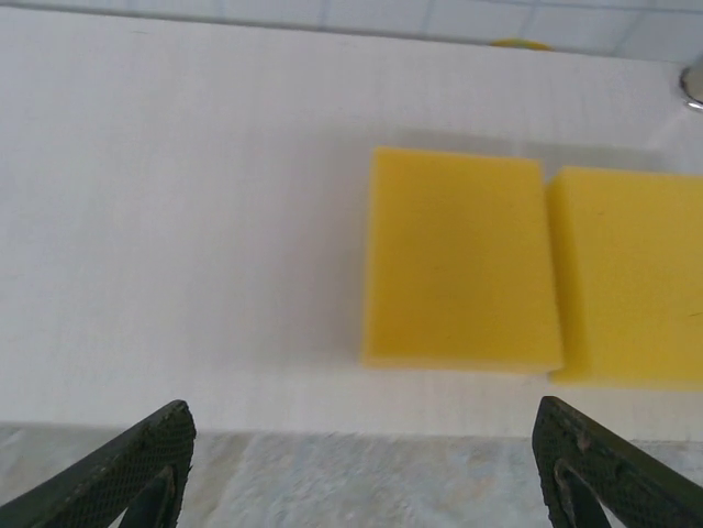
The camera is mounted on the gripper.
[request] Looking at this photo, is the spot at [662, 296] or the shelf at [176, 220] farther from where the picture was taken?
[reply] I'd go with the shelf at [176, 220].
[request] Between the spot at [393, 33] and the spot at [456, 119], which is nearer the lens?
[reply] Should be the spot at [456, 119].
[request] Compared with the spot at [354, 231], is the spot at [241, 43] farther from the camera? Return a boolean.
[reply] true
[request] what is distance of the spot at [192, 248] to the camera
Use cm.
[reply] It's roughly 18.1 centimeters from the lens.
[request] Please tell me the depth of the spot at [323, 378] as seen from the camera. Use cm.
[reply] I'd say 16.7 centimeters.
